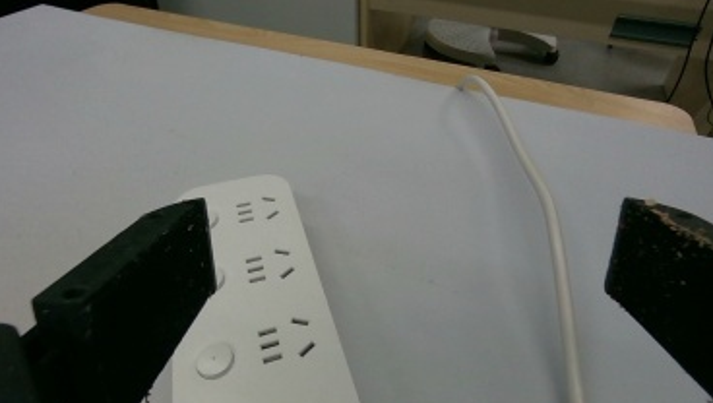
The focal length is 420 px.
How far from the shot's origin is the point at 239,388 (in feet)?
0.533

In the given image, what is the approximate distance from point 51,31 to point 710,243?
661 millimetres

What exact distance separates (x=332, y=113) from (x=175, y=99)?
0.150 metres

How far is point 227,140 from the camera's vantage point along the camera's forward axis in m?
0.347

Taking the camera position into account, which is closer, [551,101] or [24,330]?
[24,330]

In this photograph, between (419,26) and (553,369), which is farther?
(419,26)

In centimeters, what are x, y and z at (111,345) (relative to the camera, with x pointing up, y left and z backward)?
(-2.2, 3.7, -6.5)

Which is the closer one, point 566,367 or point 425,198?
point 566,367

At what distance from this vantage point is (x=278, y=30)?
151.2 centimetres

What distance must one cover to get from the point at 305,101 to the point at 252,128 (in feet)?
0.203

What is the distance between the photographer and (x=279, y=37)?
0.549 metres

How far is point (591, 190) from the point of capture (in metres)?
0.302

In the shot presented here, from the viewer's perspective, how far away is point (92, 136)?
0.351 metres

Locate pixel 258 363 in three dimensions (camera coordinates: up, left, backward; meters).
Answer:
(-0.064, 0.039, -0.169)

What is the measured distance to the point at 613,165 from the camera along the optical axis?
324 millimetres

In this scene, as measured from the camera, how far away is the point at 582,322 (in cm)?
22.0

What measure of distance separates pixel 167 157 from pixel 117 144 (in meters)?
0.049
